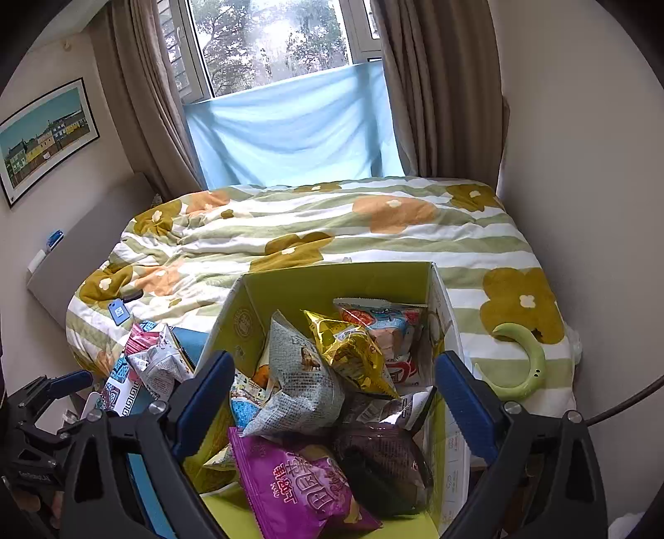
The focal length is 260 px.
Operator: Can you tell how far the surface at (x=169, y=188) is from the camera? Measure in mm. Answer in JSON.
Robot: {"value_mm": 1275}
Operator: Taking depth into account, what's the distance between the surface at (x=195, y=294) and the surface at (x=283, y=139)? Measure in mm. Answer in JSON.
Robot: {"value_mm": 938}
Operator: The surface at (x=248, y=169) — depth? Measure in mm. Answer in JSON.
Robot: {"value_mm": 1333}
Operator: Which is the closer of the two, the surface at (x=221, y=486) or the surface at (x=283, y=139)? Answer in JSON.
Robot: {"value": "surface at (x=221, y=486)"}
Operator: I'm wondering how far the surface at (x=170, y=92) is from the surface at (x=169, y=188). Measure in mm. Answer in JSON.
Robot: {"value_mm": 615}
Operator: distance from camera to the surface at (x=195, y=294)? Measure in mm. Answer in JSON.
Robot: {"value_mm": 763}
